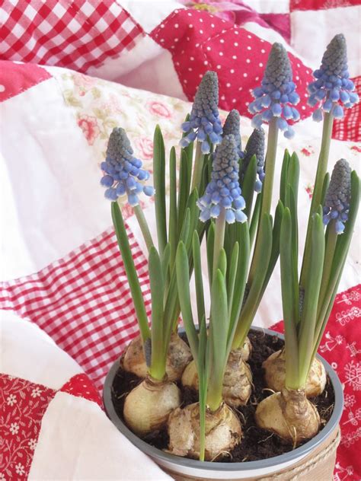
(1) Can you tell if the spot at pixel (132, 372) is more than 110 cm away from the camera? True or false?
Solution: False
(2) Can you tell if the green leaf @ (289, 301) is more than 100 cm away from the camera? True or false?
Solution: False
(3) Can you tell if the spot at pixel (337, 78) is more than 23 cm away from the camera? True or false?
Solution: True
